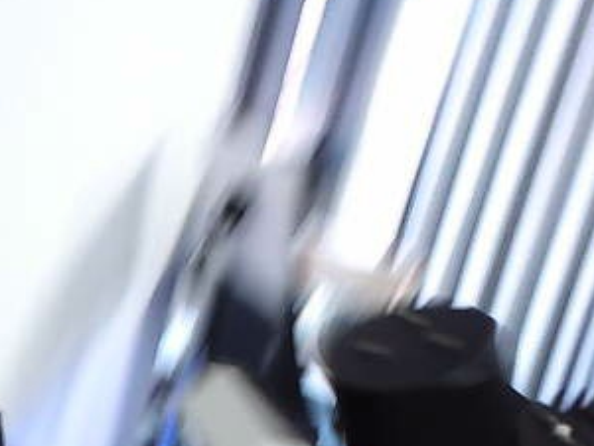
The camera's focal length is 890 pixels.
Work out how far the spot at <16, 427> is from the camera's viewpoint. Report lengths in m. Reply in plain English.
The camera sees the spot at <16, 427> at a depth of 1.228 m.
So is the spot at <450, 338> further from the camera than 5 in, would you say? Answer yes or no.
Yes.
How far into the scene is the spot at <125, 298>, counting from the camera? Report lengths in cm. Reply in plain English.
The camera is separated from the spot at <125, 298> by 138.6 cm.
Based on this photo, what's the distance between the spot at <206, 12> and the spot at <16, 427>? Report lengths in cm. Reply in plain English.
Measured in 3D, the distance from the spot at <206, 12> to the spot at <16, 427> is 64.9 cm.
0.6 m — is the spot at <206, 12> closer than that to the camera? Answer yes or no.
No.
